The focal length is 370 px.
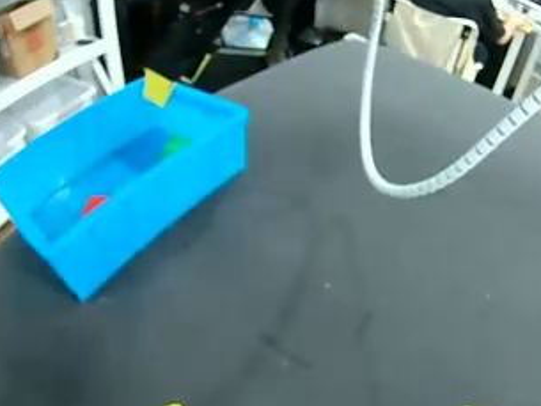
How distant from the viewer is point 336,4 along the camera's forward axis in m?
2.870

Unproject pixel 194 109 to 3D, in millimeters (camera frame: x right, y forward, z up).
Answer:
(-85, 400, 105)

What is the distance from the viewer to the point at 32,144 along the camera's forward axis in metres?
0.335

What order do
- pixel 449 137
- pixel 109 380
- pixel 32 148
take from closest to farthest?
pixel 109 380 < pixel 32 148 < pixel 449 137

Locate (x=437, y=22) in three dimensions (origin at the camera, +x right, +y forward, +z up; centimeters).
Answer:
(71.5, 146.2, 87.1)

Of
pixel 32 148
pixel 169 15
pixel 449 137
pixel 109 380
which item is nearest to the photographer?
pixel 109 380

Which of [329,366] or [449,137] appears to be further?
[449,137]

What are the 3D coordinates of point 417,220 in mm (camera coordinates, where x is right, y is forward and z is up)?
(148, 358, -15)

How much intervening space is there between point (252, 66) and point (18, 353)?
1126 mm

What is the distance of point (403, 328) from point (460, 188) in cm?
21.5

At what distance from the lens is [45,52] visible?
1.106 metres

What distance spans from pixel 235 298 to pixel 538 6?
113.25 inches

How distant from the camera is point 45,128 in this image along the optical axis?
1.248 metres

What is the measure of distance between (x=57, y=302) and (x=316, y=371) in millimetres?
227

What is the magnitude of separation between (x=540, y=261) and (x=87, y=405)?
448 millimetres

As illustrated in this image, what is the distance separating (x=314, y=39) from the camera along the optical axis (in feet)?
6.977

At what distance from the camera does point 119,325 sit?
268 millimetres

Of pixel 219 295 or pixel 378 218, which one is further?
pixel 378 218

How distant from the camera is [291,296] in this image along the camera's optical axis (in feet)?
0.949

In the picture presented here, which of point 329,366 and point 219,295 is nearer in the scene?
point 329,366

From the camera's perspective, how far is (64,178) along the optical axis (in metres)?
0.382

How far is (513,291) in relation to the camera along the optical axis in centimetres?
29.5

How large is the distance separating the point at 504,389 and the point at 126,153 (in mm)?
459
